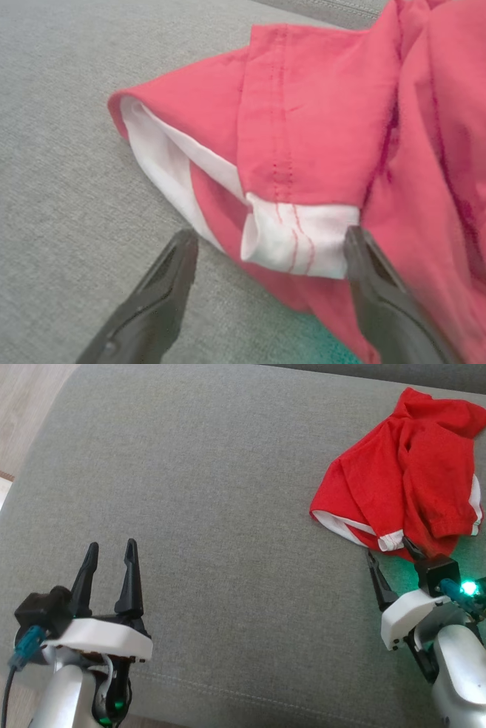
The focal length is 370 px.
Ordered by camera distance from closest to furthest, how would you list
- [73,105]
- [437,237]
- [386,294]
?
1. [386,294]
2. [437,237]
3. [73,105]

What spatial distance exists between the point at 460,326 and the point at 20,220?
0.498 feet

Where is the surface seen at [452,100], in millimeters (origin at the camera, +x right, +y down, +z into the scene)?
(63, -25, 107)

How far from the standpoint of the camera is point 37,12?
10.97 inches

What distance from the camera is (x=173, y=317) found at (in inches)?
3.27

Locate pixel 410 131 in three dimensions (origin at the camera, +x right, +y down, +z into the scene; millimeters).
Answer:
(54, -16, 115)

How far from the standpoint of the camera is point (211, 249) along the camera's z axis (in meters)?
0.131

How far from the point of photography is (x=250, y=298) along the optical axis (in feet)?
0.388

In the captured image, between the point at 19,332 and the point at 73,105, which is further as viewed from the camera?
the point at 73,105

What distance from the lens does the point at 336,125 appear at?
0.133 m

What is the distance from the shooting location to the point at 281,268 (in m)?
0.102

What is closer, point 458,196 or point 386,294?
point 386,294

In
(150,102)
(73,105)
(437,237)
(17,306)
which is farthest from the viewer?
(73,105)

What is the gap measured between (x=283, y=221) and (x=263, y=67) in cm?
9.0

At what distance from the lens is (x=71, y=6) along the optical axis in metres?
0.289

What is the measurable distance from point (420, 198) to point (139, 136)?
11.3 cm

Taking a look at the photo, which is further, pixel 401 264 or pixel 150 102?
pixel 150 102

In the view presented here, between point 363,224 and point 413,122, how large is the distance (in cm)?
3.7

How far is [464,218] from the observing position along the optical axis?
103 mm

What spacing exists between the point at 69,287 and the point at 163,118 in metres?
0.072

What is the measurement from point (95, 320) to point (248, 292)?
0.049 m

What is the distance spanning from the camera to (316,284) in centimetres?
10.7

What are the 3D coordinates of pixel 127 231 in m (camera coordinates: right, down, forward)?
(-0.043, 0.019, 0.137)
